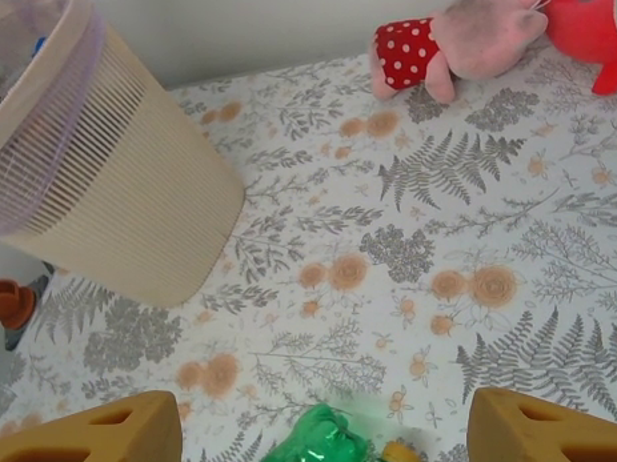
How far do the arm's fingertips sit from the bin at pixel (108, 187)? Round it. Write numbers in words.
eighteen inches
